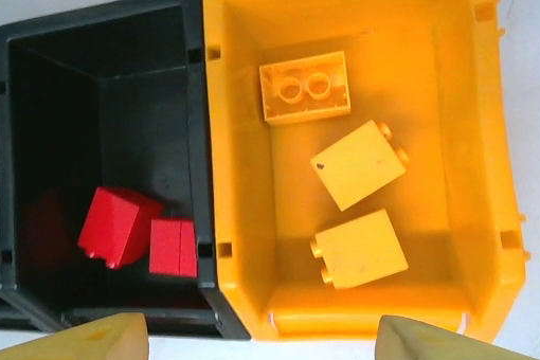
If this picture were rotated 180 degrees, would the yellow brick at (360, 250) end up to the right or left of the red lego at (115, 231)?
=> Left.
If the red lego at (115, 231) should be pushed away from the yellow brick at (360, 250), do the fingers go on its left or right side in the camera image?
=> Right.
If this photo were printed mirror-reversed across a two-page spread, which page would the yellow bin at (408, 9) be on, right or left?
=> Left.
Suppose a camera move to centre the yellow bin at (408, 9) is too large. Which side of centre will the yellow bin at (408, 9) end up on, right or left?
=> Left.
